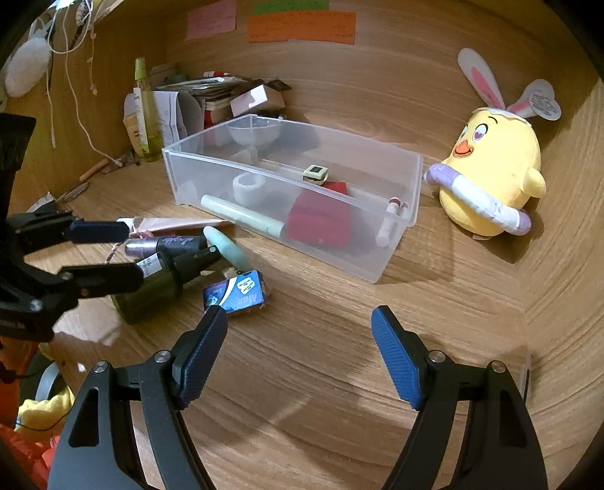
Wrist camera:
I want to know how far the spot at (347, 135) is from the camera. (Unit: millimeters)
268
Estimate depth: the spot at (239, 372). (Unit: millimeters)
137
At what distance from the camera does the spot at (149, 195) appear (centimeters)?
29
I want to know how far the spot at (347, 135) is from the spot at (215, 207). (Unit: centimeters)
18
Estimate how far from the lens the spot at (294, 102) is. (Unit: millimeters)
373
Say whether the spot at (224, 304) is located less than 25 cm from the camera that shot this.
Yes.
